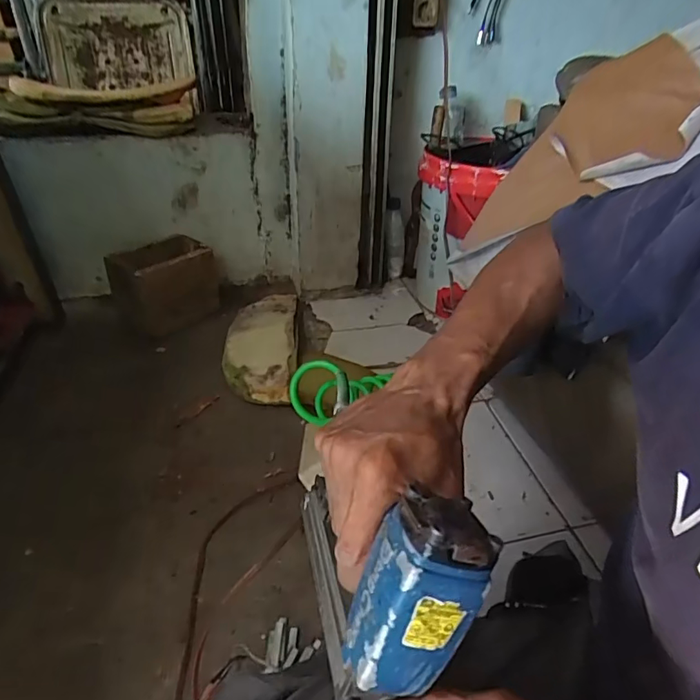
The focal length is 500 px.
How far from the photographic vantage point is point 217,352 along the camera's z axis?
1.255m

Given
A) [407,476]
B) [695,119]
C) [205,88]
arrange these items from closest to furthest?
1. [407,476]
2. [695,119]
3. [205,88]

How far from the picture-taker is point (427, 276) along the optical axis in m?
1.263

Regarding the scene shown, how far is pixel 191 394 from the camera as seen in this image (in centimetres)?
119.3

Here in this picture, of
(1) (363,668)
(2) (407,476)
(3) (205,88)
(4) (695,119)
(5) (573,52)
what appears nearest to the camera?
(1) (363,668)

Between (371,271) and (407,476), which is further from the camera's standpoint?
(371,271)

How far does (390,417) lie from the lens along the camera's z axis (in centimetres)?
31.3

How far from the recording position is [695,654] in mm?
277

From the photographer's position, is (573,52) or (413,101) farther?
(573,52)

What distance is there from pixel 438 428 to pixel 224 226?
1.036 metres

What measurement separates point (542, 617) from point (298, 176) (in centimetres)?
100.9

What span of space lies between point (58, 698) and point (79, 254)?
2.925ft

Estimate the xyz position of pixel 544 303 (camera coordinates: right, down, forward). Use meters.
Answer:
(0.153, -0.037, 0.395)

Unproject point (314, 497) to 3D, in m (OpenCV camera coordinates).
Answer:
(-0.029, 0.121, 0.409)

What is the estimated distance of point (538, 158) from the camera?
74.6 cm

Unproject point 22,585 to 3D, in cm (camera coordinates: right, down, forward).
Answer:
(-43.3, 31.2, 66.2)

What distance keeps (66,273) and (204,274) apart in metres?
0.319

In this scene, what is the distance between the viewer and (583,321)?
421mm

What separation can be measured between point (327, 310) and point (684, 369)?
0.989 meters

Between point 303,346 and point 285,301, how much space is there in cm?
16.3

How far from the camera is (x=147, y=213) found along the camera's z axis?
3.778 ft

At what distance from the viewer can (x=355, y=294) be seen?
1310 mm

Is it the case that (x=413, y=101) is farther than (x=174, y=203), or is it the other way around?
(x=413, y=101)
